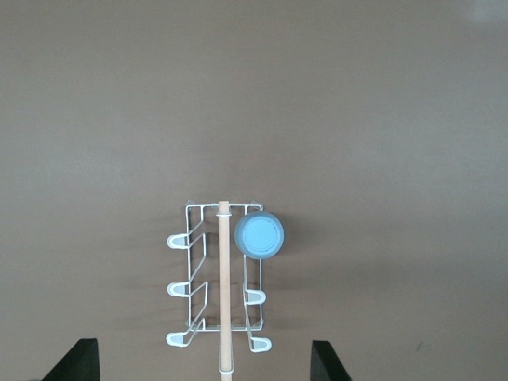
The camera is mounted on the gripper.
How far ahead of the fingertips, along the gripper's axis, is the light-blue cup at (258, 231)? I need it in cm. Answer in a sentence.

Counting only the direction the gripper points, the light-blue cup at (258, 231) is ahead of the jaw tips by 32.2 cm.

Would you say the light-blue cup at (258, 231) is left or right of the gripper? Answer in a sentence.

The lateral correction needed for the light-blue cup at (258, 231) is to the right.

